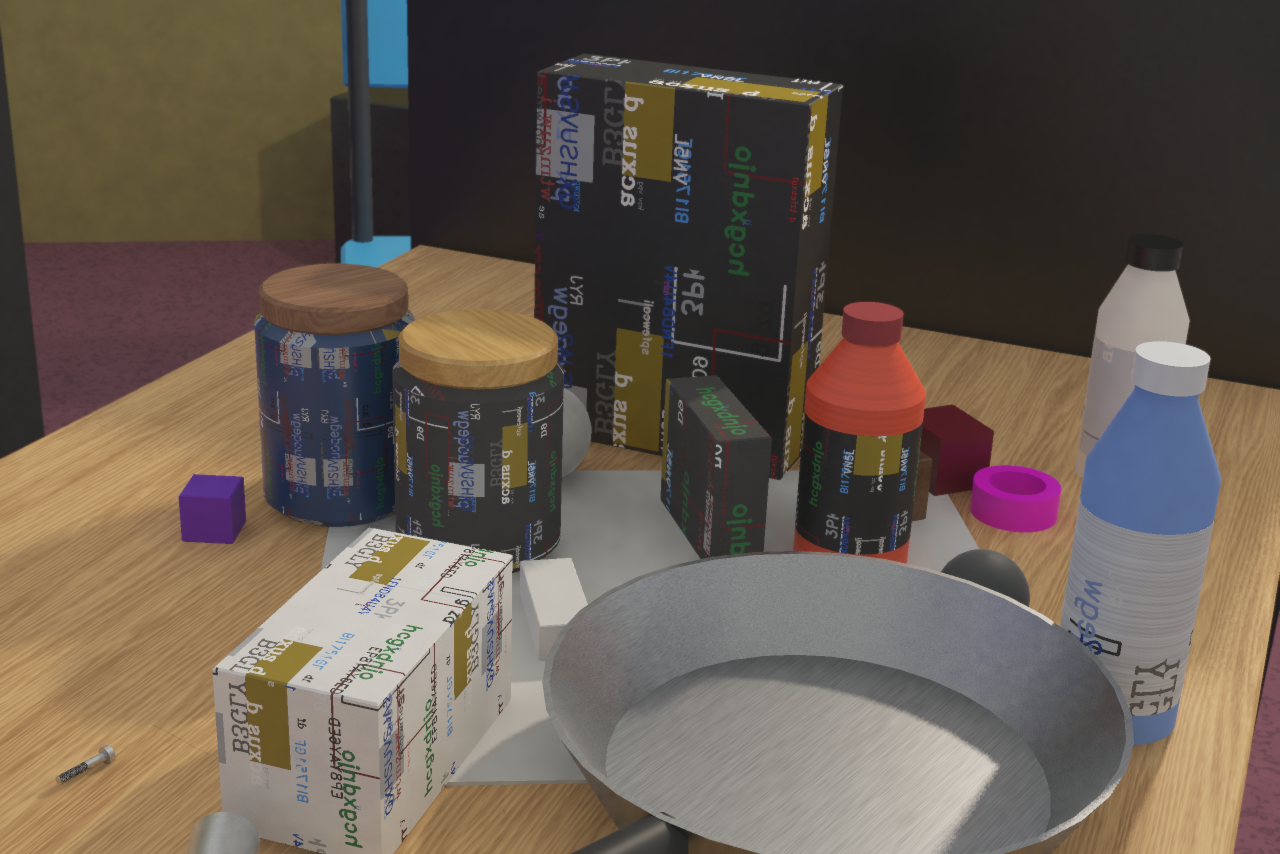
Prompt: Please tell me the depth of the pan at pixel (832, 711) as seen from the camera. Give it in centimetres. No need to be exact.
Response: 76 cm.

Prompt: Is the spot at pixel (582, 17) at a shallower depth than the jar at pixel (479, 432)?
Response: Nope.

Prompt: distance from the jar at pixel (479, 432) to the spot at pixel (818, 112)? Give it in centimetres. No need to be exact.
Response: 26 cm.

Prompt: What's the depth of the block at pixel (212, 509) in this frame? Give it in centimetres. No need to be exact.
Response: 89 cm.

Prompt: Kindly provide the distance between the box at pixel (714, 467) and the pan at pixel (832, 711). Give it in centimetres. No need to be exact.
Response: 16 cm.

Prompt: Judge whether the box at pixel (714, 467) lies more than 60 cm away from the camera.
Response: Yep.

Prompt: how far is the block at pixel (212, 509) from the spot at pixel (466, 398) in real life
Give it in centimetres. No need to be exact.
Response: 16 cm.

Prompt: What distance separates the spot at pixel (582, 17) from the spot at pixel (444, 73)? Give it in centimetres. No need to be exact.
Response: 13 cm.

